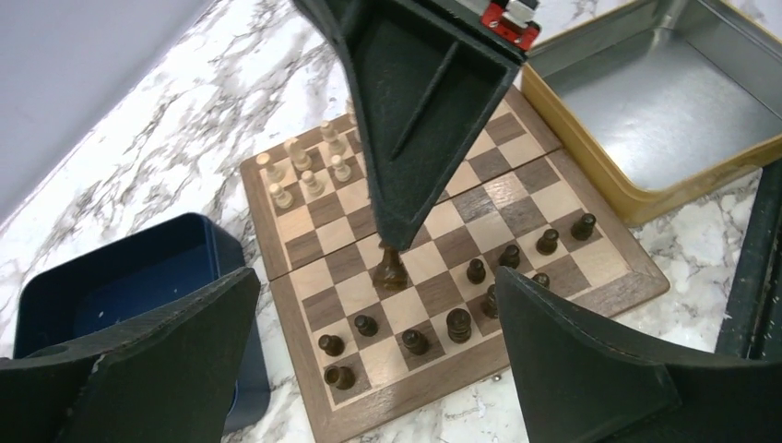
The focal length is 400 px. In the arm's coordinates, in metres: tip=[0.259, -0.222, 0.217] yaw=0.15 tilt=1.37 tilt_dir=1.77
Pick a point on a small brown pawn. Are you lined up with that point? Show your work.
Small brown pawn: pixel (547, 244)
Where the gripper would land if it went straight down: (429, 359)
Gap right in the image ≈ 0.097 m
Gap up in the image ≈ 0.079 m
Image right, in the arm's axes = (cos(yaw), sin(yaw)) = (cos(0.15), sin(0.15)) = (0.989, 0.149)
Image up, in the arm's axes = (-sin(yaw), cos(yaw)) = (-0.149, 0.989)
Move = gap right × image right + gap up × image up = 0.097 × (0.989, 0.149) + 0.079 × (-0.149, 0.989) = (0.084, 0.093) m
New position = tip + move = (0.259, -0.222) + (0.084, 0.093) = (0.343, -0.129) m
Length of the move = √(0.084² + 0.093²) = 0.125 m
Lined up (within 0.02 m)? 0.125 ≥ 0.02, so no
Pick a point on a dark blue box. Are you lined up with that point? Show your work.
Dark blue box: pixel (161, 263)
Where the gripper would land if it went straight down: (429, 359)
Gap right in the image ≈ -0.273 m
Gap up in the image ≈ 0.106 m
Image right, in the arm's axes = (cos(yaw), sin(yaw)) = (cos(0.15), sin(0.15)) = (0.989, 0.149)
Image up, in the arm's axes = (-sin(yaw), cos(yaw)) = (-0.149, 0.989)
Move = gap right × image right + gap up × image up = -0.273 × (0.989, 0.149) + 0.106 × (-0.149, 0.989) = (-0.286, 0.064) m
New position = tip + move = (0.259, -0.222) + (-0.286, 0.064) = (-0.027, -0.158) m
Length of the move = √((-0.286)² + 0.064²) = 0.293 m
Lined up (within 0.02 m)? 0.293 ≥ 0.02, so no
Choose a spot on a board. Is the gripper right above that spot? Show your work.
Board: pixel (519, 191)
Where the gripper would land if it went straight down: (429, 359)
Gap right in the image ≈ 0.085 m
Gap up in the image ≈ 0.136 m
Image right, in the arm's axes = (cos(yaw), sin(yaw)) = (cos(0.15), sin(0.15)) = (0.989, 0.149)
Image up, in the arm's axes = (-sin(yaw), cos(yaw)) = (-0.149, 0.989)
Move = gap right × image right + gap up × image up = 0.085 × (0.989, 0.149) + 0.136 × (-0.149, 0.989) = (0.064, 0.147) m
New position = tip + move = (0.259, -0.222) + (0.064, 0.147) = (0.323, -0.075) m
Length of the move = √(0.064² + 0.147²) = 0.160 m
Lined up (within 0.02 m)? 0.160 ≥ 0.02, so no
